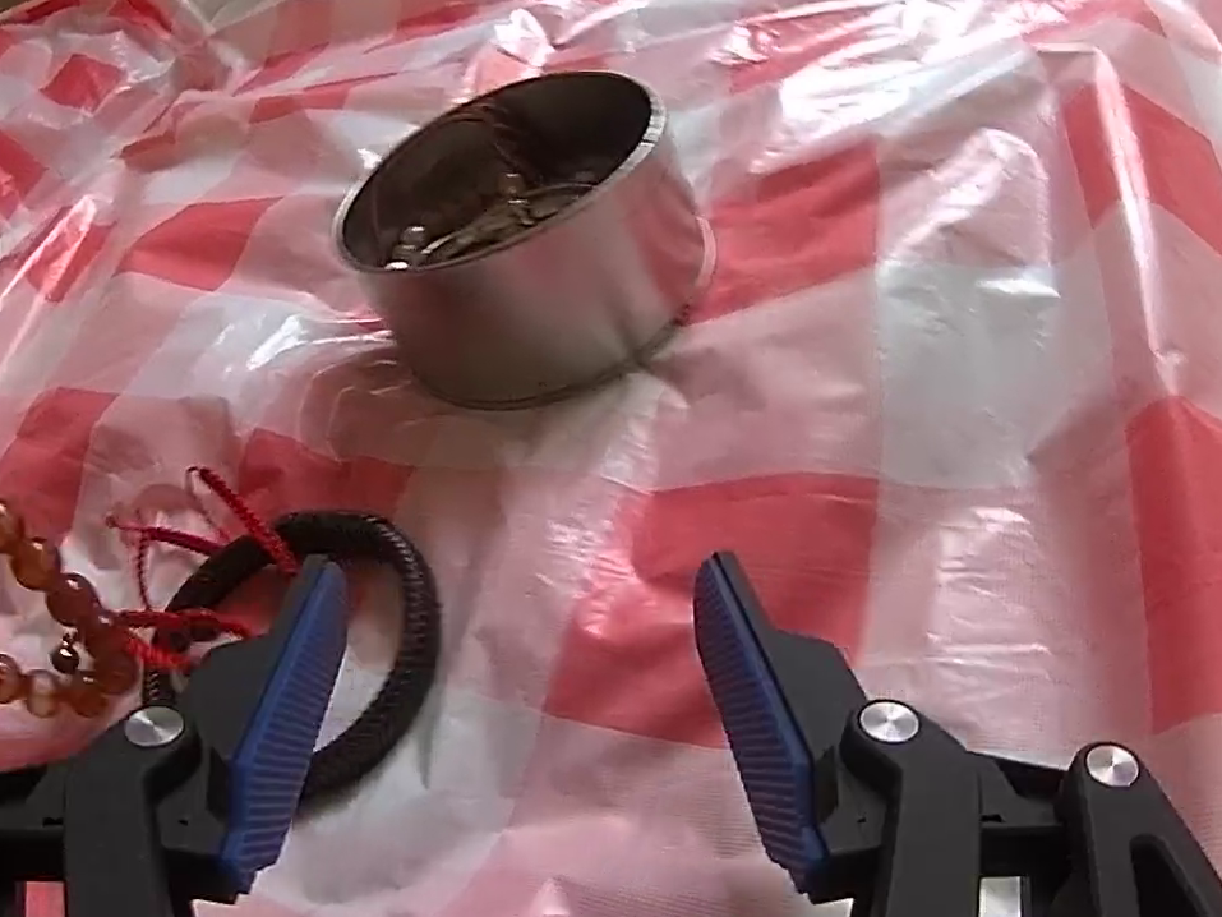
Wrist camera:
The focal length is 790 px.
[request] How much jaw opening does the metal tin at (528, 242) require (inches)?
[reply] About 3.3in.
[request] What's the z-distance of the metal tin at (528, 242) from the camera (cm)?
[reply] About 17.4cm.
